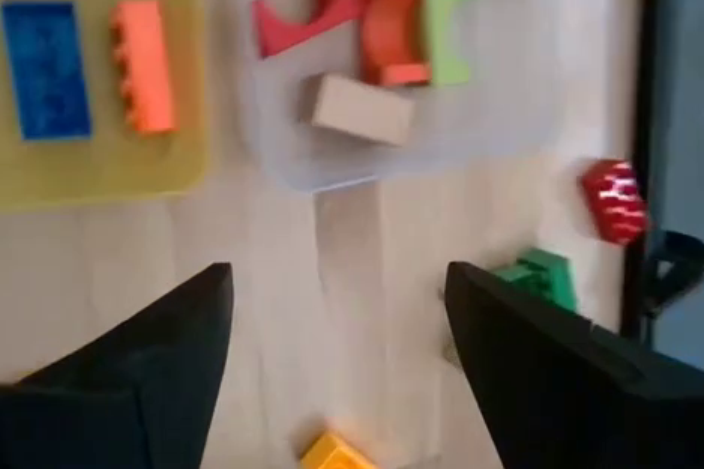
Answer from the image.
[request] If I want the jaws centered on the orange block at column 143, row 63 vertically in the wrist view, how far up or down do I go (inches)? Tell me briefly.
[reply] Target offset 1.5 in up.
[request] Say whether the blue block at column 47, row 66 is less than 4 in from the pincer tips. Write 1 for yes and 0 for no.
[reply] 0
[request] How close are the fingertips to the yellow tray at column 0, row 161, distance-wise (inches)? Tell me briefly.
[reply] Approximately 8.7 in.
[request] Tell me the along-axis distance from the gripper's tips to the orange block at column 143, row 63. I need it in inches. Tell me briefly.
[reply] 5.9 in forward.
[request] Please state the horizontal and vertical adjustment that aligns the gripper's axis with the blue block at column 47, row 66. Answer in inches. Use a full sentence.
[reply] It's 5.2 in left and 1.4 in up in the gripper's frame.
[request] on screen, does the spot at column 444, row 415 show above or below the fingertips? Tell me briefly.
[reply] In the image, the spot at column 444, row 415 is below the fingertips.
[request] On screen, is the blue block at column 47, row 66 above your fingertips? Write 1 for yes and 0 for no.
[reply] 1.
